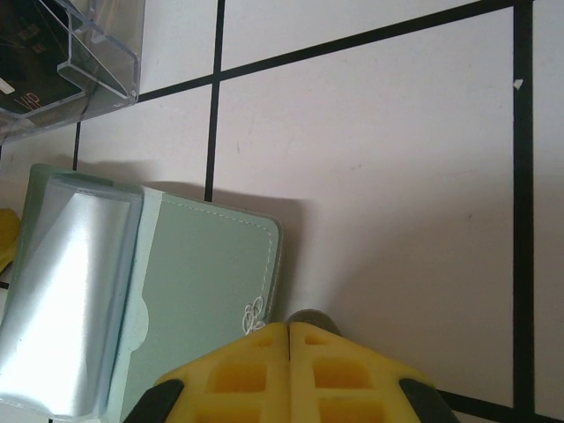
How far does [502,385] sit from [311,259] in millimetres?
57

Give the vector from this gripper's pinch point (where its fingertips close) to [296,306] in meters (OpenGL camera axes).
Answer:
(0.003, 0.006, -0.016)

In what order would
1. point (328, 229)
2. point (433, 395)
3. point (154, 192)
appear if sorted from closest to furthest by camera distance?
point (433, 395)
point (328, 229)
point (154, 192)

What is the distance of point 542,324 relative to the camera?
0.253 ft

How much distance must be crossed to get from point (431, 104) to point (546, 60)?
26 mm

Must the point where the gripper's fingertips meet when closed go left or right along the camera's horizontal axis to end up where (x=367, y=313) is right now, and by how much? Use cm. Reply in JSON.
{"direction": "right", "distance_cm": 2.2}

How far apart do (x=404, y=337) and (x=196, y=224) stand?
7.7 cm

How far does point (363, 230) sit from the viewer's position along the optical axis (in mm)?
100

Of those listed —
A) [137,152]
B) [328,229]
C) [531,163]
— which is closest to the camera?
[531,163]

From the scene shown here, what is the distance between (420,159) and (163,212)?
9.4 centimetres

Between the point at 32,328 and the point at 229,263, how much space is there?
0.318 ft

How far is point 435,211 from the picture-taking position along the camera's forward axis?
0.091 metres

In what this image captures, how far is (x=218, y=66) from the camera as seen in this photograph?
0.136 meters

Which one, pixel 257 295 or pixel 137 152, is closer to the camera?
pixel 257 295

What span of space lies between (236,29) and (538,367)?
14.1 cm

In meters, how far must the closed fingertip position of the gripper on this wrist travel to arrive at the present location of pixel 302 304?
0.017

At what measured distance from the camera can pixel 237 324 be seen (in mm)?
112

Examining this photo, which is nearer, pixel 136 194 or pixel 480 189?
pixel 480 189

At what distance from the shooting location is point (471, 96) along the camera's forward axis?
3.48 inches

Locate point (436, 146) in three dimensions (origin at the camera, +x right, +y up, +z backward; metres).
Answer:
(0.041, 0.018, -0.092)

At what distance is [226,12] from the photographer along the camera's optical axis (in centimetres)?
13.7

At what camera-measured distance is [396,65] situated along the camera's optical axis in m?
0.099

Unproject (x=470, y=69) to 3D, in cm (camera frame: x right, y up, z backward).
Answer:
(4.9, 3.8, -8.9)

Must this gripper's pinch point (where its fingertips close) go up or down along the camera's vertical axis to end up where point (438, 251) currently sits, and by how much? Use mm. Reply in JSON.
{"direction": "up", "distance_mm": 25}

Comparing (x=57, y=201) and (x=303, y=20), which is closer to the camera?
(x=303, y=20)

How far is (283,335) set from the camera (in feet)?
0.268

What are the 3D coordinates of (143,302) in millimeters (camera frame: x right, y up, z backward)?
(-54, -34, -136)
